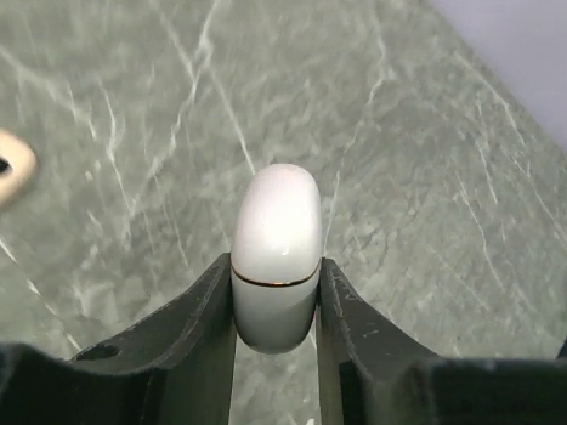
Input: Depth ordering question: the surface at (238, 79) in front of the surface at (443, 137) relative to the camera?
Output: yes
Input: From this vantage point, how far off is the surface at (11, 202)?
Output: 30.5 cm
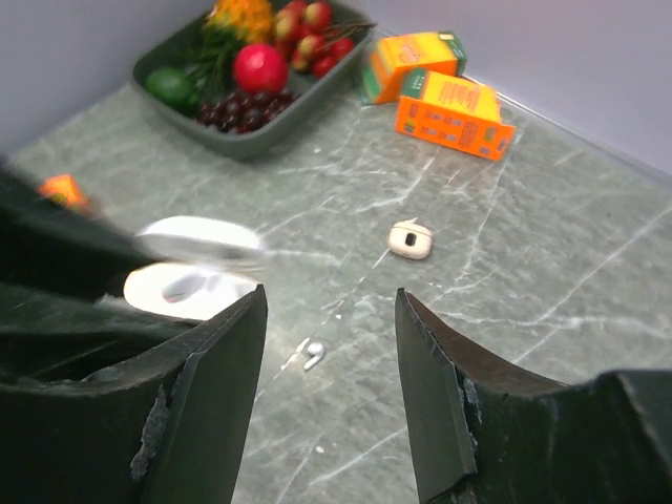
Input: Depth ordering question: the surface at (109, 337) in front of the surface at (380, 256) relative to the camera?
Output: yes
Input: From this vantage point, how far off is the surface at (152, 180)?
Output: 57.3 cm
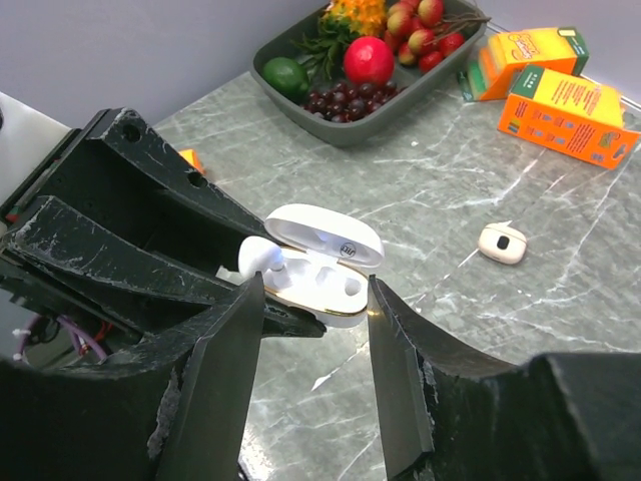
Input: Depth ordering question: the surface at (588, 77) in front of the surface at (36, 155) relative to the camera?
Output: no
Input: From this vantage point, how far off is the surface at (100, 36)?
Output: 55.7 cm
